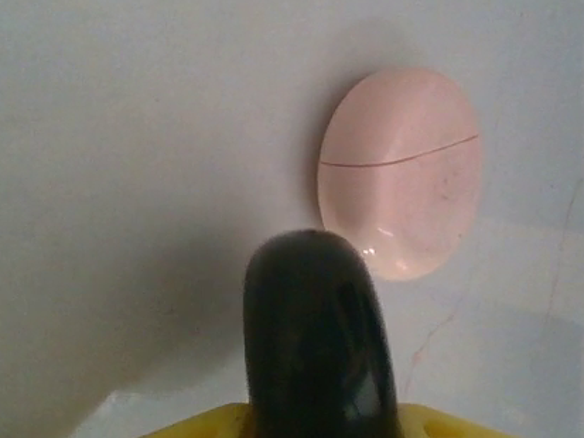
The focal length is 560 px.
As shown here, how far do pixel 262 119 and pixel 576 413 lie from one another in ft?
0.901

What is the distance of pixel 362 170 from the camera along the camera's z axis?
4.46 inches

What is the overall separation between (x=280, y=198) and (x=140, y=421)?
52 millimetres

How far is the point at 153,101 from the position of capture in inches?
3.78

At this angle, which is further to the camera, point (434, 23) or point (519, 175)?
point (519, 175)

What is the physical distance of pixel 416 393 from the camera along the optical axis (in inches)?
6.79

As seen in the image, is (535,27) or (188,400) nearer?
(188,400)

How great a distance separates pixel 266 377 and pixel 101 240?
4.0 cm

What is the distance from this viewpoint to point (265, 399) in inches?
2.81

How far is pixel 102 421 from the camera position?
3.88 inches

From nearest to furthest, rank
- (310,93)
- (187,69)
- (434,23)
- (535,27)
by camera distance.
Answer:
(187,69), (310,93), (434,23), (535,27)

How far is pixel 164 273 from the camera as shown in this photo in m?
0.103

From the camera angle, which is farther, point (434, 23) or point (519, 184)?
point (519, 184)

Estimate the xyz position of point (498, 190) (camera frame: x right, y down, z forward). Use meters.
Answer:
(0.072, -0.010, 0.190)

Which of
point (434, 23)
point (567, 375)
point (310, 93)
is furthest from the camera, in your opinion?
point (567, 375)

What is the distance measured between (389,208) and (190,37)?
0.168 ft

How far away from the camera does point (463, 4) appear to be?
0.518ft

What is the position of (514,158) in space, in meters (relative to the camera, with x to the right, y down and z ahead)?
(0.079, -0.021, 0.195)

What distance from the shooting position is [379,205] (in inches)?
4.51

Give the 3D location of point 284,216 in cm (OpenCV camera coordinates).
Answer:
(-0.1, 0.0, 12.1)

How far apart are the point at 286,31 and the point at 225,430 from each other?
0.077 m

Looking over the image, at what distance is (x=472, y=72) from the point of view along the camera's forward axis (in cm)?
16.7
